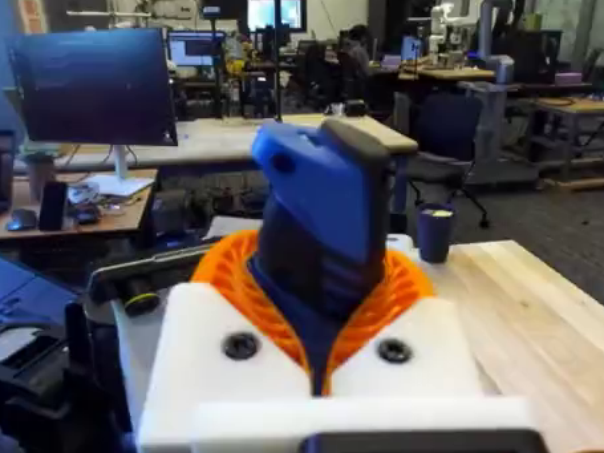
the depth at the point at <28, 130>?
179.8 cm
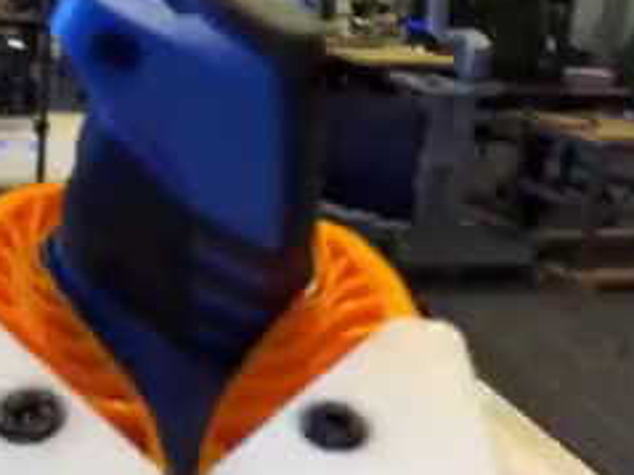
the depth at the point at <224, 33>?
15.5 cm
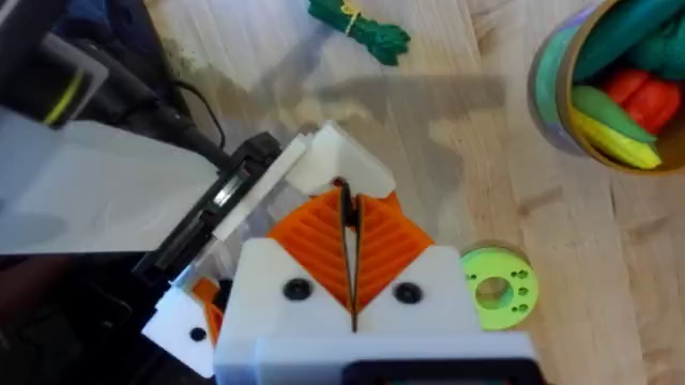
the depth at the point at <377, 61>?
37.1 cm
